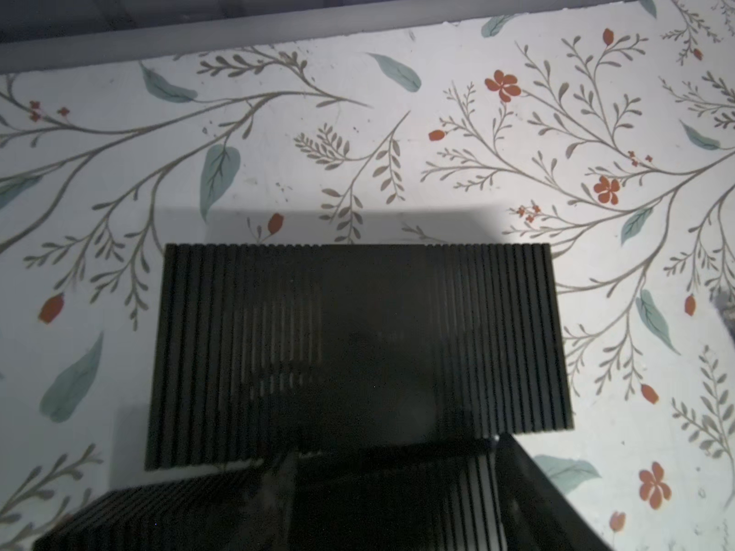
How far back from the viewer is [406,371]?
0.106 metres

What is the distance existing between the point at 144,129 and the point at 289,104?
0.063m

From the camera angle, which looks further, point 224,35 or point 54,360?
point 224,35

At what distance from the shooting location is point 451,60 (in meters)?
0.162

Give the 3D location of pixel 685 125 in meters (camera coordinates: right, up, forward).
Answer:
(0.186, 0.082, 0.162)

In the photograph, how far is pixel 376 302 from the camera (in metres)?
0.110

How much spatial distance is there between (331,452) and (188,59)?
17.2cm

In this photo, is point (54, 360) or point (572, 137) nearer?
point (54, 360)

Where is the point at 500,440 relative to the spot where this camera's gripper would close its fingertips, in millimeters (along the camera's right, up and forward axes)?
(31, 6, -6)

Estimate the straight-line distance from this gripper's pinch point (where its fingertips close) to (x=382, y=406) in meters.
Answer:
0.014

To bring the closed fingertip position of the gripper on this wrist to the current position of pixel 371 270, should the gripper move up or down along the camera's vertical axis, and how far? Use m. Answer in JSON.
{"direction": "up", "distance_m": 0.052}

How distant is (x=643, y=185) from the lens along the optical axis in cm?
15.4

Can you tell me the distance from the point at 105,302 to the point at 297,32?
14.9cm

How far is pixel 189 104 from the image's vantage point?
0.491ft

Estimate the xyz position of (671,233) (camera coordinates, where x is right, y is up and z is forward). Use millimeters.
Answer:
(163, 21, 149)

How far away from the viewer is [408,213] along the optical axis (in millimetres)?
145

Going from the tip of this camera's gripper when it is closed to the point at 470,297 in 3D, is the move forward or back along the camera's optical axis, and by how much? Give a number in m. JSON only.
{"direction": "forward", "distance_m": 0.018}

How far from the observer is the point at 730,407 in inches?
5.26

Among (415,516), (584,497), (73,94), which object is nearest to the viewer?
(415,516)

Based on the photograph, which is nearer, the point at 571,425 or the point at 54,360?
the point at 571,425

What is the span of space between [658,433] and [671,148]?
144 mm

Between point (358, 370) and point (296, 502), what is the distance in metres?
0.041

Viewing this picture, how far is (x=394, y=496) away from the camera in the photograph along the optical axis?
9.9 centimetres

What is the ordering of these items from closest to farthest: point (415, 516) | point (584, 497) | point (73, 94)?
point (415, 516), point (584, 497), point (73, 94)

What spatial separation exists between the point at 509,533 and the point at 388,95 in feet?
0.558

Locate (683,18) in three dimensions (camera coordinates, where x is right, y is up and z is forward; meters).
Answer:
(0.201, 0.153, 0.177)

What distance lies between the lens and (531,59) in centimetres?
16.5
